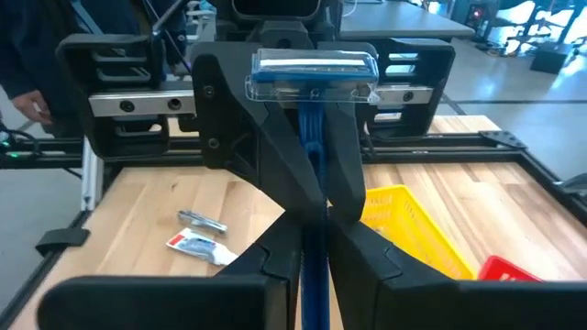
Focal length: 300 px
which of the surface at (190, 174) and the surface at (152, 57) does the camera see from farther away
the surface at (190, 174)

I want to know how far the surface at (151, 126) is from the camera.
The depth is 6.1 inches.

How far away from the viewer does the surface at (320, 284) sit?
Its depth is about 3.9 inches.

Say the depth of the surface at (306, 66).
Its depth is about 3.7 inches.

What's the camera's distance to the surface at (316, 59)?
That's 3.8 inches.

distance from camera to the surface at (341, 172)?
It's about 3.8 inches away.

